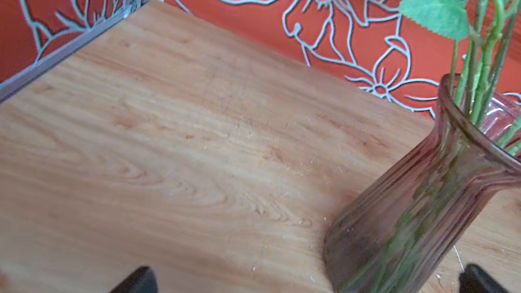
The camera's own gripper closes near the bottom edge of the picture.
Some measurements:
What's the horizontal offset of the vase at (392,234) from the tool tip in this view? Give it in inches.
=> Roughly 2.9 in right.
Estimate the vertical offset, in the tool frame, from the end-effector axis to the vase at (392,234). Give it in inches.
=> Move 4.7 in down.
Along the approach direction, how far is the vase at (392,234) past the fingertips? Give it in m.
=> I'd say 0.123 m.
